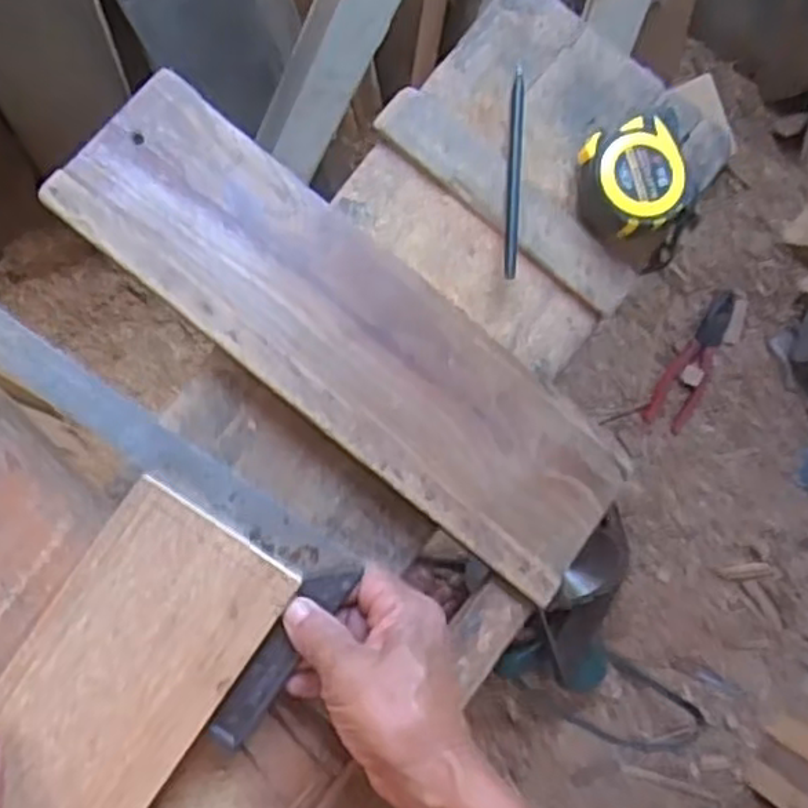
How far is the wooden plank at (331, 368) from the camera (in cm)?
54.5
